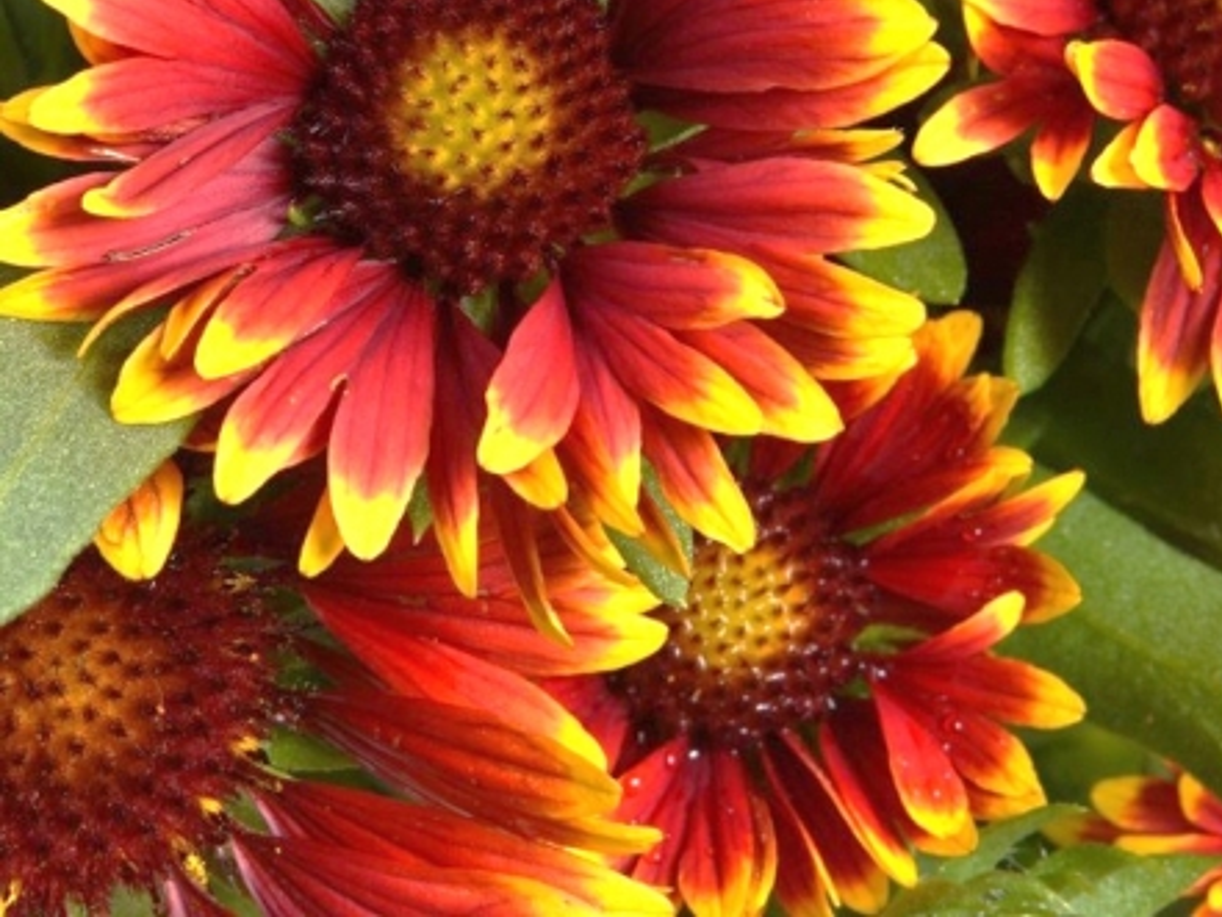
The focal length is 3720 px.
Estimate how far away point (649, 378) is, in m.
0.258
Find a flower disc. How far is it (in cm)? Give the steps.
Location: (469, 126)
Opposite edges: (303, 192), (613, 70)
Span in the image = √((613 − 303)² + (192 − 70)²) = 333 px
Real span ≈ 2.5 cm
Distance = focal length × real span / span in the image = 3720 × 2.5 / 333 = 27.9 cm
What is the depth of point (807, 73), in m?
0.262
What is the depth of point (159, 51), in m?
0.258
